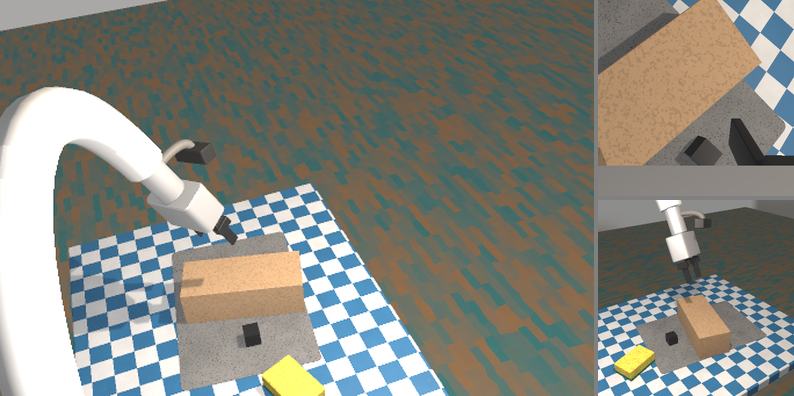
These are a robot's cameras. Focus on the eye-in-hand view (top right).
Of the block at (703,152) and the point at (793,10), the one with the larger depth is the point at (793,10).
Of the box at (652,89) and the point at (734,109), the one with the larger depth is the point at (734,109).
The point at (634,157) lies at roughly 22 cm from the camera.
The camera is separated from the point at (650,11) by 30 cm.
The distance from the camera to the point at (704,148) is 29 cm.
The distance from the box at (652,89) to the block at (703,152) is 10 cm.
